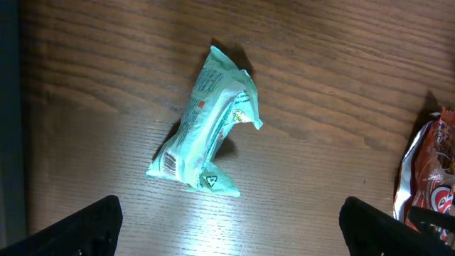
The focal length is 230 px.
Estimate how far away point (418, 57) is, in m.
0.220
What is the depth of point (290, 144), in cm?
22.8
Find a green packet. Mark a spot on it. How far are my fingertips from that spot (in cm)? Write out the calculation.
Where the fingertips would meet: at (227, 210), depth ≈ 9.5 cm
Green packet: at (222, 107), depth ≈ 16.8 cm
Ahead = object depth − fingertip depth = 16.8 − 9.5 = 7.3 cm
Right of the fingertips ≈ -0.4 cm
Down from the fingertips ≈ -4.9 cm
Straight-line distance = √(ahead² + right² + down²) = √(7.3² + (-0.4)² + (-4.9)²) = 8.8 cm
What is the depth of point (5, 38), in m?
0.168
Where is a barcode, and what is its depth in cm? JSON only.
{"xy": [169, 159], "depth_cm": 18.2}
